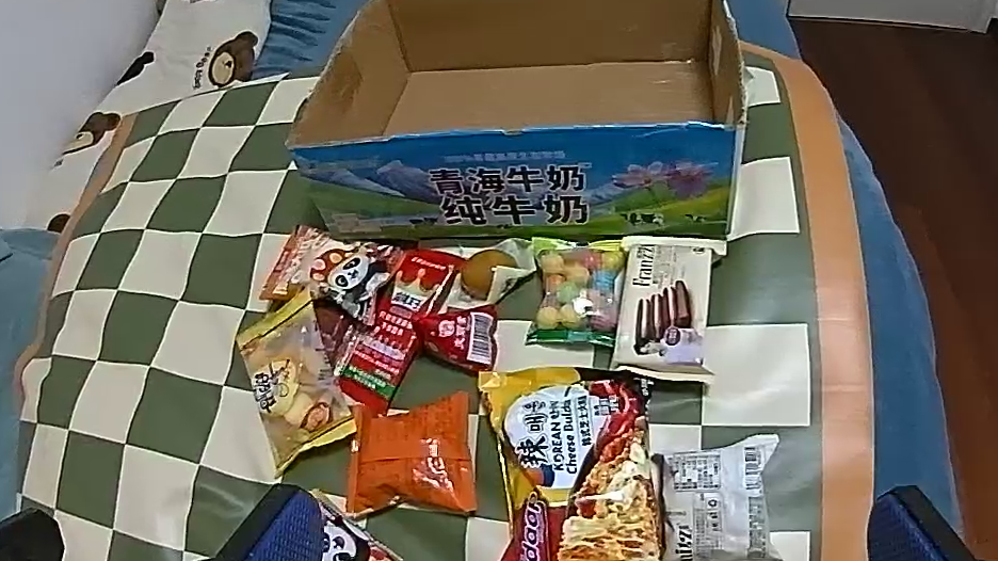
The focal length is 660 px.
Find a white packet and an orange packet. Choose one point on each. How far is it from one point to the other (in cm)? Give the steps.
White packet: pixel (714, 493), depth ≈ 41.0 cm
Orange packet: pixel (413, 454), depth ≈ 43.0 cm
Gap in the image plane ≈ 20.2 cm
Depth gap = 43.0 - 41.0 = 2.0 cm
Total distance = √(gap in the image plane² + depth gap²) = √(20.2² + 2.0²) = 20.3 cm
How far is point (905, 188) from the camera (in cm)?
160.8
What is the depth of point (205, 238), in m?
0.55
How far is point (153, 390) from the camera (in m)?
0.48
